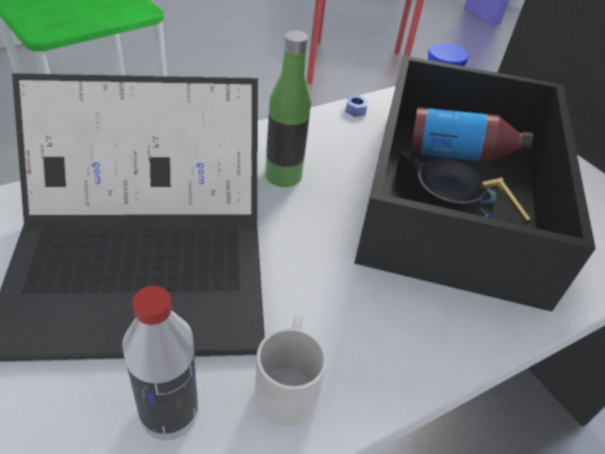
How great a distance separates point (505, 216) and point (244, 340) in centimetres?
45.4

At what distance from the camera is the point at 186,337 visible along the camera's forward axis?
0.478 meters

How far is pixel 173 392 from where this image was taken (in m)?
0.495

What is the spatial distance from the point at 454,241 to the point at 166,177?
15.19 inches

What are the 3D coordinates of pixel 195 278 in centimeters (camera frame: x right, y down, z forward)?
(-13.6, 6.5, 69.3)

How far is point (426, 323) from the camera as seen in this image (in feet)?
2.281

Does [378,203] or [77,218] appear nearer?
[378,203]

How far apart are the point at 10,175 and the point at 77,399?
1.470 m

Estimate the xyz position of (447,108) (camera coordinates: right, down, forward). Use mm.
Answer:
(252, -206, 973)

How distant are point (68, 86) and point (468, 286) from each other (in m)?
0.583

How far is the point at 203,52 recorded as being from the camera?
2.501 m

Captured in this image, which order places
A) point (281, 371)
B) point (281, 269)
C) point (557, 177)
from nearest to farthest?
point (281, 371) → point (281, 269) → point (557, 177)

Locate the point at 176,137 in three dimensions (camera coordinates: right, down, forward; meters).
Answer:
(-0.171, -0.121, 0.739)

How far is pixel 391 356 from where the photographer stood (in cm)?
65.6

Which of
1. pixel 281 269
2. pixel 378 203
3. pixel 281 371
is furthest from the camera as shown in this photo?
pixel 281 269

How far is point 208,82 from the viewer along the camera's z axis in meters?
0.731

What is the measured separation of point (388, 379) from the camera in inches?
24.91

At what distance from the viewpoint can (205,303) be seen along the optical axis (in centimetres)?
66.8

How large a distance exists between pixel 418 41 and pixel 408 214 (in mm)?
2324

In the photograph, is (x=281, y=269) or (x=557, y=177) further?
(x=557, y=177)

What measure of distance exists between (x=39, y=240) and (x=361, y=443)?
0.476 metres

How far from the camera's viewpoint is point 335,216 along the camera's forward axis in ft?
2.682
